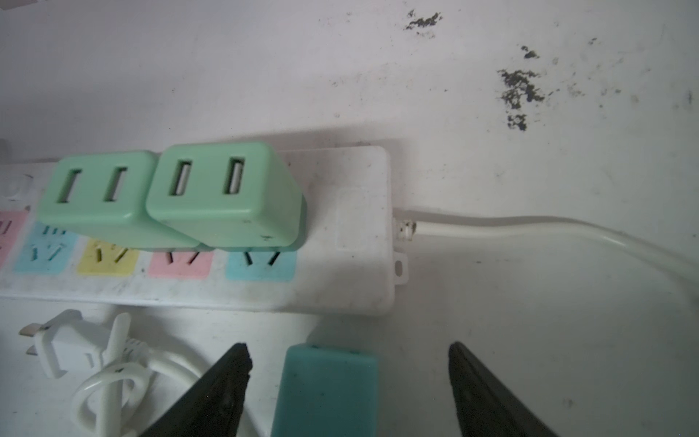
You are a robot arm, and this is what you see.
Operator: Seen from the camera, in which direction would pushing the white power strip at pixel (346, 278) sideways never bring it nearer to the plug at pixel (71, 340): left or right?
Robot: Right.
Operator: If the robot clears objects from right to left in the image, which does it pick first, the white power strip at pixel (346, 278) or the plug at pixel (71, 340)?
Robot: The white power strip.
